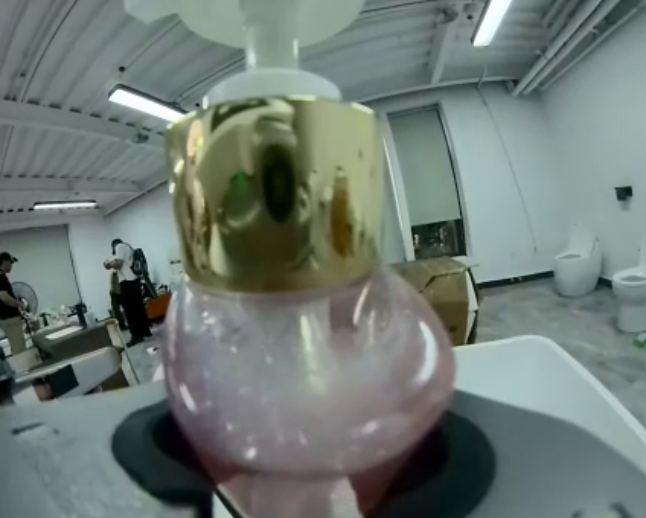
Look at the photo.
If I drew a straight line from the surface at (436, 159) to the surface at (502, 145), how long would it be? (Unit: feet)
3.1 ft.
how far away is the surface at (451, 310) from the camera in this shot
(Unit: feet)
5.2 ft.
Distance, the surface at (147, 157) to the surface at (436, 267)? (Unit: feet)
14.5 ft.
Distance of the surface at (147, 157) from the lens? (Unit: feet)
10.0 ft.
